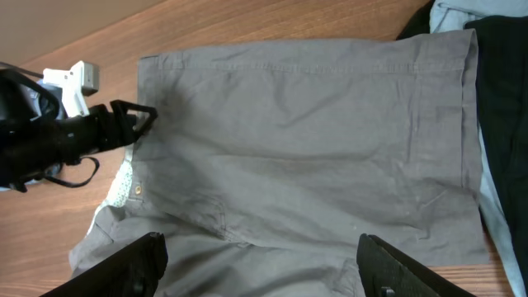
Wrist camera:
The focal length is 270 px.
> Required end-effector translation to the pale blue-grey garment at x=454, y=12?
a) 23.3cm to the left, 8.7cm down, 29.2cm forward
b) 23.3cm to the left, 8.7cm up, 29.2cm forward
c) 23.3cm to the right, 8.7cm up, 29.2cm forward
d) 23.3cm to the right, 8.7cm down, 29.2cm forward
c
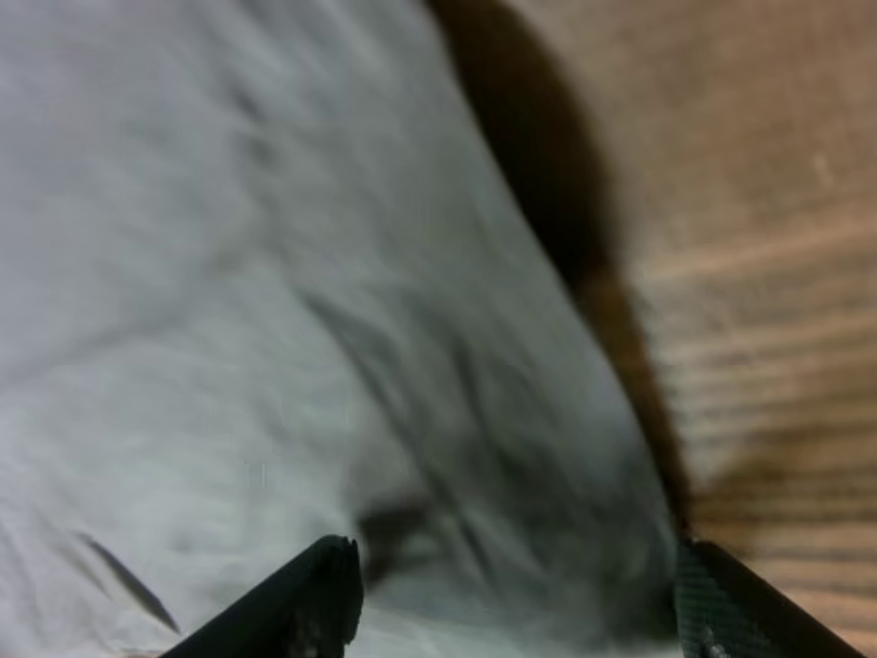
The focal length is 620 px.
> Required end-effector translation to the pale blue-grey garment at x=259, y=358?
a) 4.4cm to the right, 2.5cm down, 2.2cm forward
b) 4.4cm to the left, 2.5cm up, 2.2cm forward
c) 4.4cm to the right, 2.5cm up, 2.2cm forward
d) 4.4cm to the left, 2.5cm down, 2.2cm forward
b
